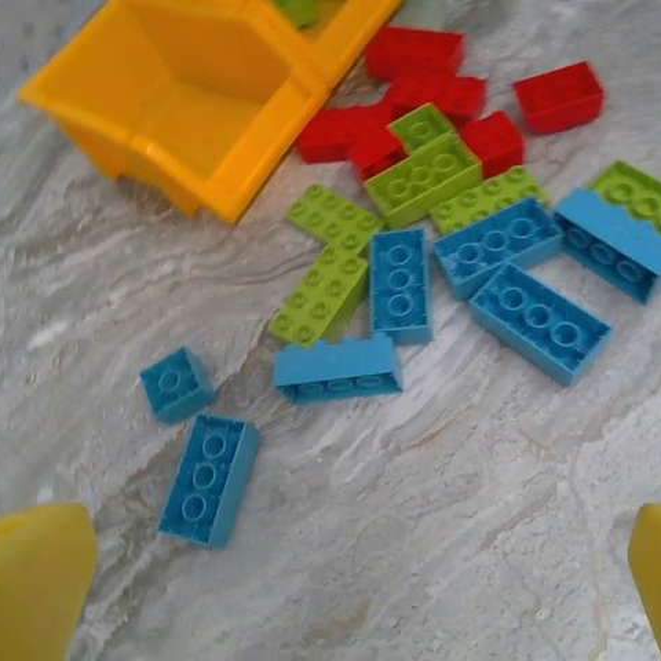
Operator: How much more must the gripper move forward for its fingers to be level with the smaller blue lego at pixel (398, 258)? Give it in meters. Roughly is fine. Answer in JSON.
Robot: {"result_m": 0.23}
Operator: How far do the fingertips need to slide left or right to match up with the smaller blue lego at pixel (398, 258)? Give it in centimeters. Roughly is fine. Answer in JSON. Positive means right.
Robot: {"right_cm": 2}
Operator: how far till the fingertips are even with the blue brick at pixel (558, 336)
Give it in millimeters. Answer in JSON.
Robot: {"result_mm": 178}
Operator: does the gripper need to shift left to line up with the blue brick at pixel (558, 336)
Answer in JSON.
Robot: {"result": false}
